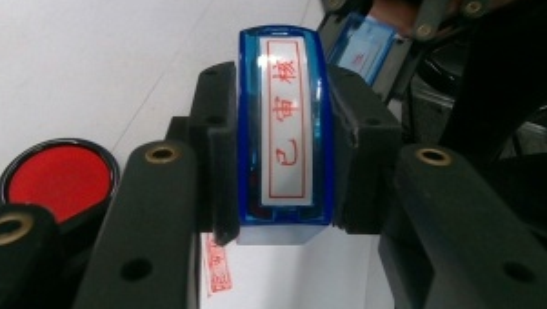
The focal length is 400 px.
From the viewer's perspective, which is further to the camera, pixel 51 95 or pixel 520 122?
pixel 520 122

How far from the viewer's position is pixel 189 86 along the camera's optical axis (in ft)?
1.018

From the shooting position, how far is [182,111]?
0.293 m

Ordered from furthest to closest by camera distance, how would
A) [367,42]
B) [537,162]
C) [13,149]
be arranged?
[537,162] → [13,149] → [367,42]

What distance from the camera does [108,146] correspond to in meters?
0.261

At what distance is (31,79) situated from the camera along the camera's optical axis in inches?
11.01

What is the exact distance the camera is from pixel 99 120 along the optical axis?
0.272 meters

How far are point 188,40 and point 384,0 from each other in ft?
0.584

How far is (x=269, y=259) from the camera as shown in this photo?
24.1 cm

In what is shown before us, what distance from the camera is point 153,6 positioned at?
36.1cm

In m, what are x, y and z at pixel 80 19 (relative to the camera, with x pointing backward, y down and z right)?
(-0.329, -0.119, -0.169)

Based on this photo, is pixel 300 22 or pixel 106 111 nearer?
pixel 106 111

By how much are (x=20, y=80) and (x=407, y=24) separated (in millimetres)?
269

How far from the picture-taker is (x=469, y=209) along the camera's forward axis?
0.063 m

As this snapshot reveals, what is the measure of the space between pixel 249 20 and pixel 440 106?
2.599 feet

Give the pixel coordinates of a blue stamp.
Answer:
[284, 88]

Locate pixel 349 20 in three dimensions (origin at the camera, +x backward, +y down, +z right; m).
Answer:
(-0.177, -0.060, 0.034)

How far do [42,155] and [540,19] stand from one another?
1.055 ft
